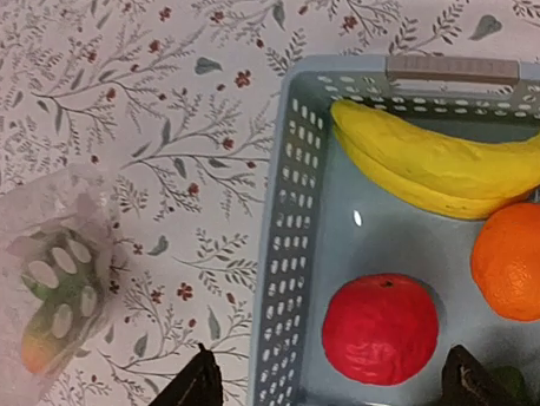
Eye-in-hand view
Is the red fruit at (380, 328) on the left or right of the gripper as seen in the photo?
right
After going 1.9 inches forward, am I still short of the red fruit at (380, 328)? Answer yes or no.
yes
